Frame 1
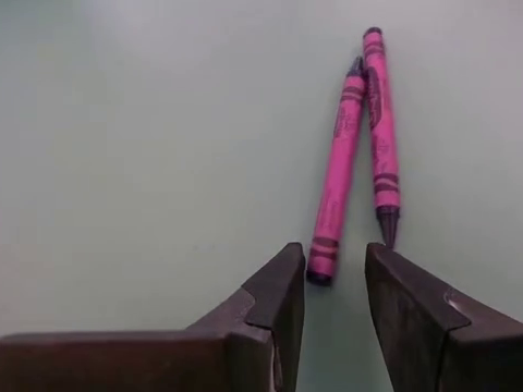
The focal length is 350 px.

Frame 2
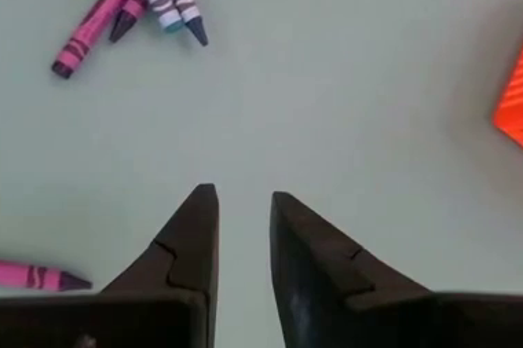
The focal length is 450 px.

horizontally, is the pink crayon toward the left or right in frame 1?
Right.
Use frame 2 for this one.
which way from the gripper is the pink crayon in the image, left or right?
Left.
